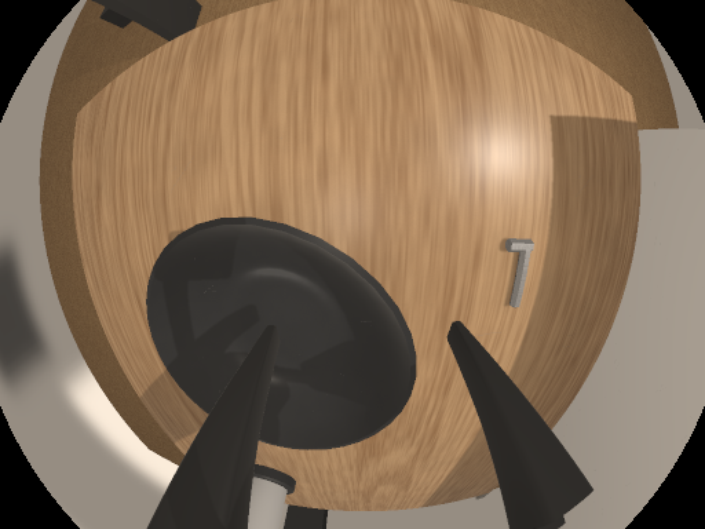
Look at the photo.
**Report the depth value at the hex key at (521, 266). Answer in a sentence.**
The distance between the camera and the hex key at (521, 266) comes out to 130 millimeters.

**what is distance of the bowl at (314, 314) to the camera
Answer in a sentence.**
The bowl at (314, 314) has a depth from the camera of 148 millimeters.

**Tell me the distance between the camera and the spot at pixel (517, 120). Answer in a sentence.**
The photo places the spot at pixel (517, 120) at a depth of 107 millimeters.

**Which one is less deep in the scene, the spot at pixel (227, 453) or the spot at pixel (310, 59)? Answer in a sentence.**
Looking at the spot at pixel (227, 453) and the spot at pixel (310, 59), the camera sits closer to the spot at pixel (227, 453).

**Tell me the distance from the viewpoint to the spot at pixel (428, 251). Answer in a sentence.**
The range from the camera to the spot at pixel (428, 251) is 136 millimeters.

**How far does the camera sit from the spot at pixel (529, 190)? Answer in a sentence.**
The distance between the lens and the spot at pixel (529, 190) is 120 millimeters.

